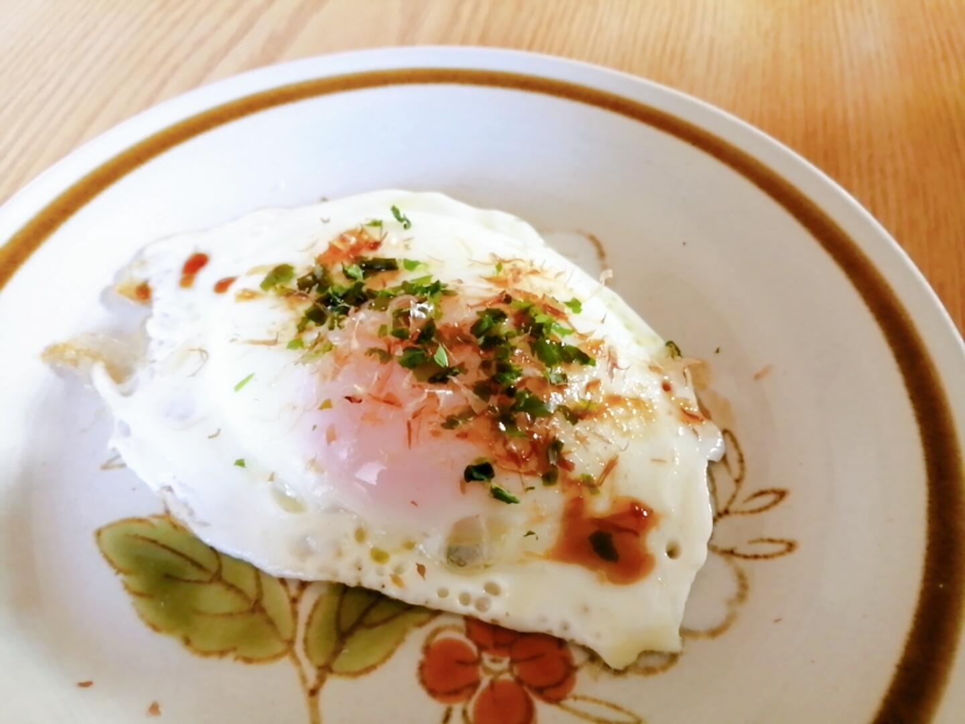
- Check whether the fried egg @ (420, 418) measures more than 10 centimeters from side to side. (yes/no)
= No
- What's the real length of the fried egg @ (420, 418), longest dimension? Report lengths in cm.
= 12.0
